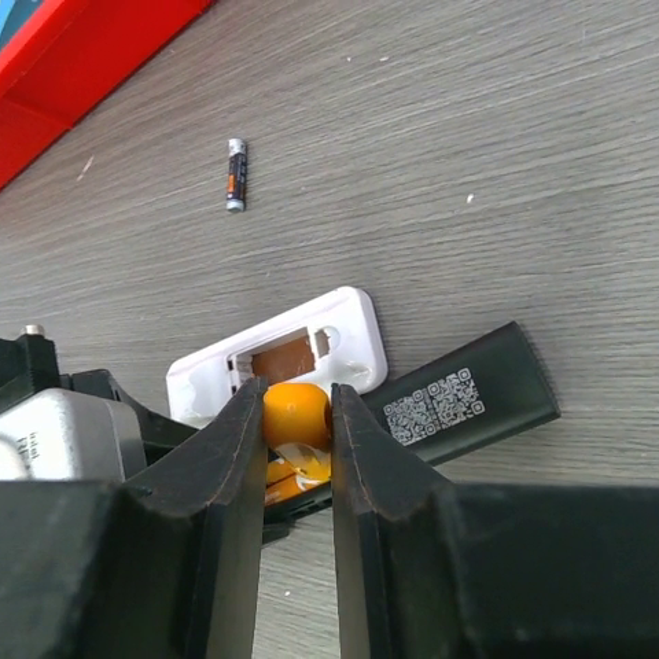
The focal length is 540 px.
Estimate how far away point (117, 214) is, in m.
0.379
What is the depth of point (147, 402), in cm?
33.5
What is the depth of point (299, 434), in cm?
12.2
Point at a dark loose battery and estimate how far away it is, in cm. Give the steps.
Location: (235, 173)
Endpoints: (236, 212), (238, 139)
Size in the image = sqrt((238 - 236)^2 + (212 - 139)^2) = 73 px
True size ≈ 4.3 cm
Depth = focal length * true size / size in the image = 540 * 4.3 / 73 = 31.8 cm
